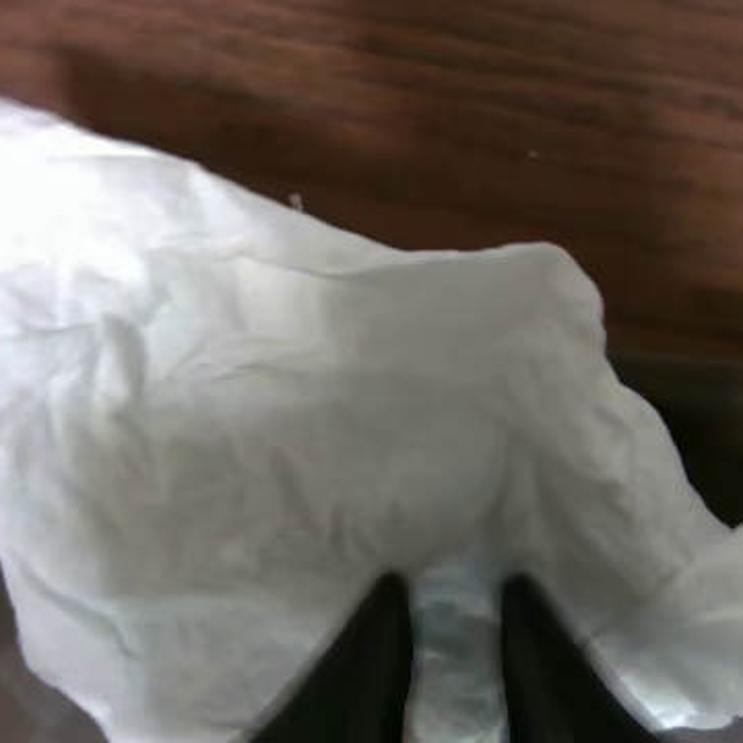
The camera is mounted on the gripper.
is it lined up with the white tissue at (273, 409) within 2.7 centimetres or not No.
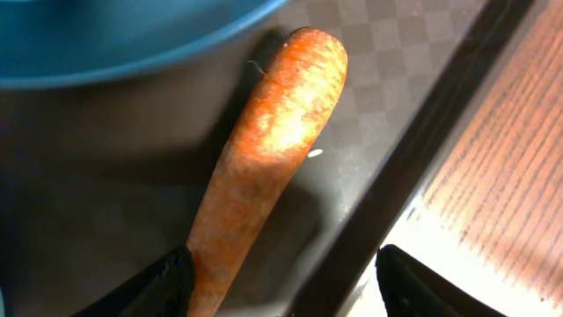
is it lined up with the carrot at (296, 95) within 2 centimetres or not No.
